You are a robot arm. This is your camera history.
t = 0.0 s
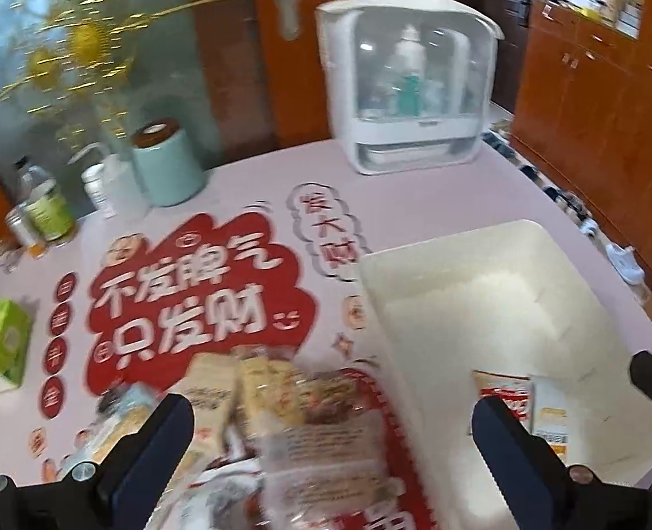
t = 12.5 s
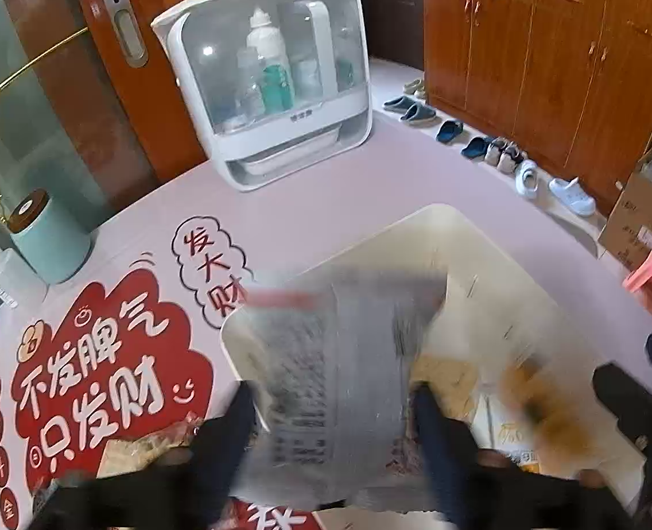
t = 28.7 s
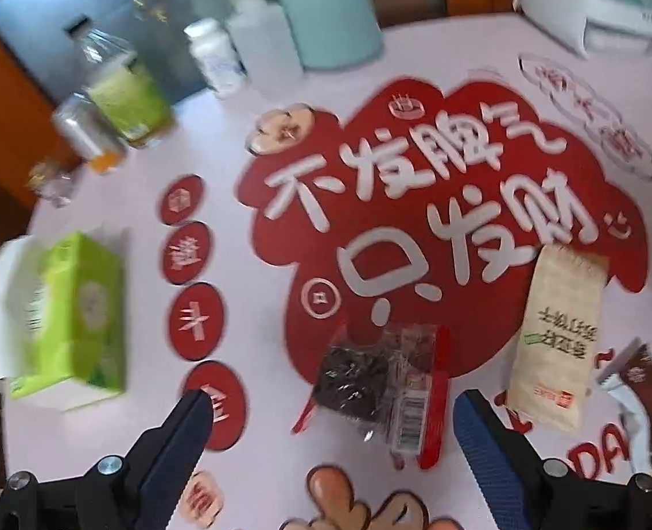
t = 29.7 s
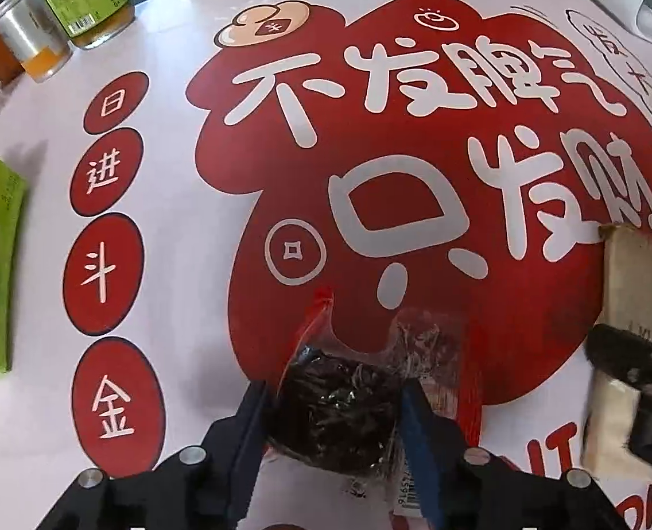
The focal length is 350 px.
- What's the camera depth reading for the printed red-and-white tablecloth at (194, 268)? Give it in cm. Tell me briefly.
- I'd say 14.7 centimetres.
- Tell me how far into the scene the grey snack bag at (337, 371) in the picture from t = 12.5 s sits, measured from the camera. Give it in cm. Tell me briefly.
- I'd say 9.6 centimetres.
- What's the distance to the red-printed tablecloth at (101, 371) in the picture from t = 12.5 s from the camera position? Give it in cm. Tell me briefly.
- Its depth is about 36.2 centimetres.
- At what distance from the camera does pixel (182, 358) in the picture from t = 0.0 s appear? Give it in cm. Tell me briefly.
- 38.6 centimetres from the camera.
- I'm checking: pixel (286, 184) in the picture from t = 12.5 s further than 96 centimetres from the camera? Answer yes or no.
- no
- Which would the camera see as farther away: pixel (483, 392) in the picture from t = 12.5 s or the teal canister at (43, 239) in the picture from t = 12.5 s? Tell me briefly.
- The farther one is the teal canister at (43, 239) in the picture from t = 12.5 s.
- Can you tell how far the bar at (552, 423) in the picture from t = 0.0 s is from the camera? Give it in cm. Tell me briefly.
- Its depth is about 28.3 centimetres.
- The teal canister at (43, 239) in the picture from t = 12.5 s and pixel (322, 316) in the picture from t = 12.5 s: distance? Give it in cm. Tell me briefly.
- Somewhere around 52.8 centimetres.
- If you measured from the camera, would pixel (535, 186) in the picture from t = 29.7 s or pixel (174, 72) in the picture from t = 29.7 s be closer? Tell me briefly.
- Pixel (535, 186) in the picture from t = 29.7 s, I think.
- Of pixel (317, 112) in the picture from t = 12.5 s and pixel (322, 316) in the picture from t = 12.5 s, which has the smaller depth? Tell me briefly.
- Pixel (322, 316) in the picture from t = 12.5 s, I think.
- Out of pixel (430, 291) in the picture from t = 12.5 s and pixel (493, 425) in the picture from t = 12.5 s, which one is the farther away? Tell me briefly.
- Looks like pixel (493, 425) in the picture from t = 12.5 s.
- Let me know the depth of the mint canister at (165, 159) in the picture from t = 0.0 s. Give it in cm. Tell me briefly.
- 52.1 centimetres from the camera.
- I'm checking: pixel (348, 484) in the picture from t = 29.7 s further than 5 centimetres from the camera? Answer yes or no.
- yes
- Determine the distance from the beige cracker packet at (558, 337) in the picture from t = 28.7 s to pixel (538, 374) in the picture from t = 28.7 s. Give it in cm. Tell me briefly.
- The distance is about 2.8 centimetres.
